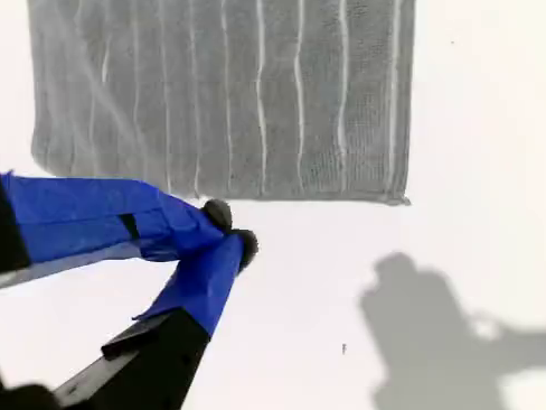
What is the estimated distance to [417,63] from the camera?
0.219 meters

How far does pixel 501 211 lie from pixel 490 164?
0.020 m

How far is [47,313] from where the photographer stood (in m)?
0.395

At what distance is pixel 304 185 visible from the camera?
26.0cm

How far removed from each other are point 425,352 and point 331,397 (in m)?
0.062

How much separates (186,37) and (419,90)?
144 mm

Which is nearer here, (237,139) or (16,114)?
(237,139)

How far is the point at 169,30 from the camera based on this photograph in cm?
30.0

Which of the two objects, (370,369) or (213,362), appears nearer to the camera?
(370,369)

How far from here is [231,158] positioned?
0.286 meters

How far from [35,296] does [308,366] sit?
24.2cm

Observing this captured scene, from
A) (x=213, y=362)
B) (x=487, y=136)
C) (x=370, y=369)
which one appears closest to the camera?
(x=487, y=136)

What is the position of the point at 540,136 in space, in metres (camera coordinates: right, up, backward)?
(0.103, 0.026, -0.195)

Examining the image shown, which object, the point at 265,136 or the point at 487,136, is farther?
the point at 265,136

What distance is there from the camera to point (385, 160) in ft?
0.764

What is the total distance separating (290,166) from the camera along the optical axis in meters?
0.264

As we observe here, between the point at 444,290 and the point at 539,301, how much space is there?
0.123 ft

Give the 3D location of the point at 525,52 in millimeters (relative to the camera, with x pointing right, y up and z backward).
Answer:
(97, 59, -194)

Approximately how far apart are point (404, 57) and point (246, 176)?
106mm

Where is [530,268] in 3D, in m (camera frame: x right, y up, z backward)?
(0.102, -0.025, -0.203)

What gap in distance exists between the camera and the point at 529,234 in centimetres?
20.2

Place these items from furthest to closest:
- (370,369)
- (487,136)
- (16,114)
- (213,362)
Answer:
(16,114)
(213,362)
(370,369)
(487,136)

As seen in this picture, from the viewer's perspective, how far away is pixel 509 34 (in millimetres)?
196
